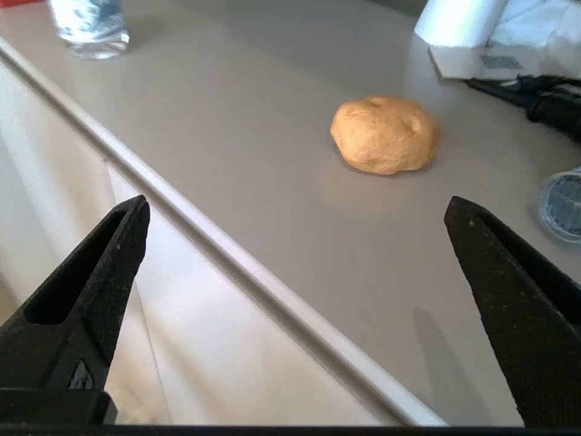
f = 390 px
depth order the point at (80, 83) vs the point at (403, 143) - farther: point at (80, 83)
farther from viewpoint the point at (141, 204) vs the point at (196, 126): point at (196, 126)
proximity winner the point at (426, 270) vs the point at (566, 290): point at (566, 290)
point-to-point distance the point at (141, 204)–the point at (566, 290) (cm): 11
